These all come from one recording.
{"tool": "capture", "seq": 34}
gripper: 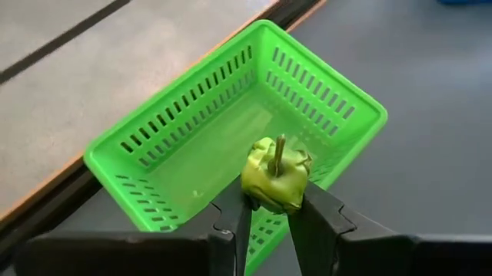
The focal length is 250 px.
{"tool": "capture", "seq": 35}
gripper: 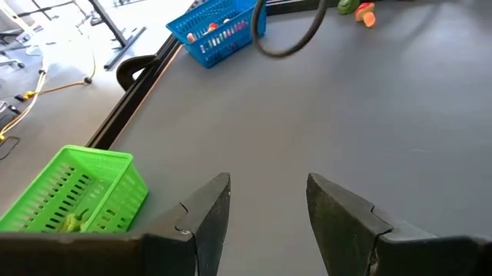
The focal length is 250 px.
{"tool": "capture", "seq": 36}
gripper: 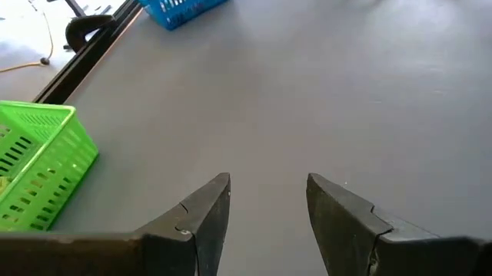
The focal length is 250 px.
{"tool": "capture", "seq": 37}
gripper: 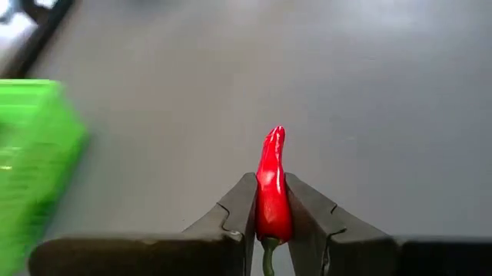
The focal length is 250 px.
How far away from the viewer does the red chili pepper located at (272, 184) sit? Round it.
4 inches

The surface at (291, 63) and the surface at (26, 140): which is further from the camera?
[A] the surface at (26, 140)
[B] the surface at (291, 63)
[B]

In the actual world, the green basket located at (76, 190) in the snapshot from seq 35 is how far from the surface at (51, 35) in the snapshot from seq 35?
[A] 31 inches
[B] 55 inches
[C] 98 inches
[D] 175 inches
[D]

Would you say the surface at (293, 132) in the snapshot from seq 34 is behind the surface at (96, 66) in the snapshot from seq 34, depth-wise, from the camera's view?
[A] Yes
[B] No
[B]

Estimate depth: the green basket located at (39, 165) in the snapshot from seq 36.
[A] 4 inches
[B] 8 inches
[B]

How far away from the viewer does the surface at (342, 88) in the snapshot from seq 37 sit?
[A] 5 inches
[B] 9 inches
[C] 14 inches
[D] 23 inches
[B]

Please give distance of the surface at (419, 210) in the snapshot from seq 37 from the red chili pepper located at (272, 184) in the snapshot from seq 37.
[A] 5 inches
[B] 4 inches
[A]

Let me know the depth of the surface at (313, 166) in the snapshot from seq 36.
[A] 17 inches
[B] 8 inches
[B]

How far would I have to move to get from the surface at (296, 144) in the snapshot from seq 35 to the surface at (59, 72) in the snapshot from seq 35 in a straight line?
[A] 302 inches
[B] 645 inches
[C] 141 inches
[C]

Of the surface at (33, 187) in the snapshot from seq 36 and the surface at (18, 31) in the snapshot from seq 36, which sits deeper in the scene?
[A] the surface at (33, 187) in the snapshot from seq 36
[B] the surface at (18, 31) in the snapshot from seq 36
[B]

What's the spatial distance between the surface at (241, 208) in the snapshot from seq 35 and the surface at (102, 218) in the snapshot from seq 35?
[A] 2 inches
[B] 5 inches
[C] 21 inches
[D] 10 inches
[B]

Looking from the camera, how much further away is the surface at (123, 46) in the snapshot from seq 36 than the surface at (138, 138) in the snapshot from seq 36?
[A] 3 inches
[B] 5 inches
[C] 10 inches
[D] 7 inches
[B]

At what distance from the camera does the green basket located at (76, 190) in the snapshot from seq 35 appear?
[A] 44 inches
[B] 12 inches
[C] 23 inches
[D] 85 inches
[B]

